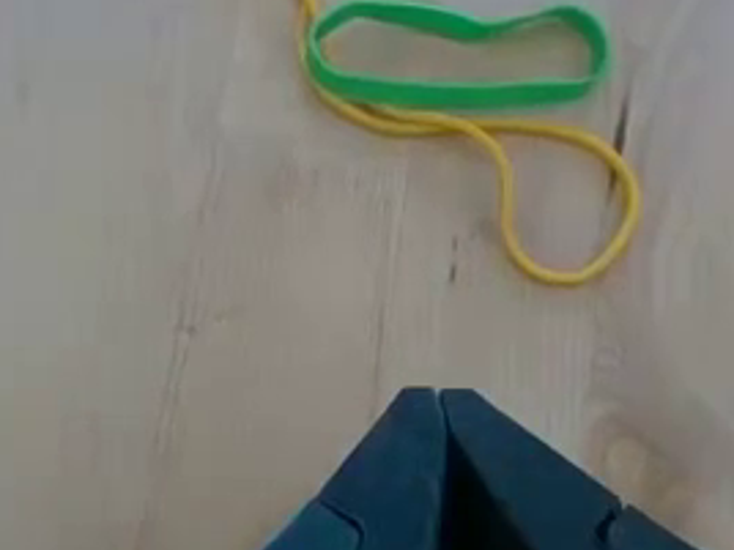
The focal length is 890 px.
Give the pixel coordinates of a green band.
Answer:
(458, 56)

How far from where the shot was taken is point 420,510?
0.07 m

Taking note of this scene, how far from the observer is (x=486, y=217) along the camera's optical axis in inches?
8.30

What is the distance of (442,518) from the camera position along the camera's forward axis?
0.254 feet

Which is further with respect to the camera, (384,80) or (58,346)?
(384,80)

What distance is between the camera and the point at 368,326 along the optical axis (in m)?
0.20

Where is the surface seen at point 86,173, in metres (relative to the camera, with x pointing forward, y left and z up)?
(0.204, 0.066, 0.024)

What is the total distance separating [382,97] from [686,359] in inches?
3.68

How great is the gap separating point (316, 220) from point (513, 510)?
13.9 cm

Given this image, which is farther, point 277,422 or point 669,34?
point 669,34

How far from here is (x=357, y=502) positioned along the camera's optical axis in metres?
0.07

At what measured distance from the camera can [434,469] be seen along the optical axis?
82 mm

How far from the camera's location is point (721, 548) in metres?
0.20

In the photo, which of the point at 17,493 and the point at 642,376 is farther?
the point at 642,376

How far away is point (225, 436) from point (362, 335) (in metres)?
0.04

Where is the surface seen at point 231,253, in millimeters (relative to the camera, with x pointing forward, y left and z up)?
(202, 31, 5)

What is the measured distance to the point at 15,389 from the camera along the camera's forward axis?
18.9cm

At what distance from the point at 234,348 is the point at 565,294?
77 mm
